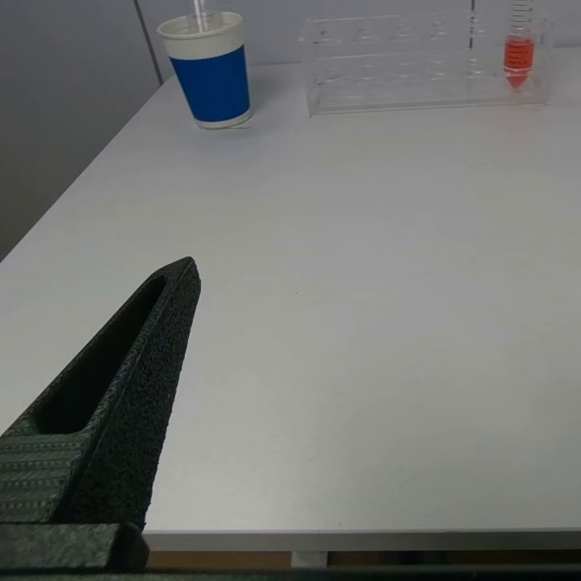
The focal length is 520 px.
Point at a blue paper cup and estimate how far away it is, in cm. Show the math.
Position in the image: (206, 49)
Edges: (177, 75), (246, 67)
Size in pixels = sqrt((246 - 177)**2 + (75 - 67)**2) = 69 px
Physical size ~ 6.5 cm
Depth = focal length * physical size / size in pixels = 520 * 6.5 / 69 = 49.0 cm
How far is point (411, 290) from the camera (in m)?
0.31
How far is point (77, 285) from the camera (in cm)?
34.4
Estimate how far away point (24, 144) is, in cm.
82.1
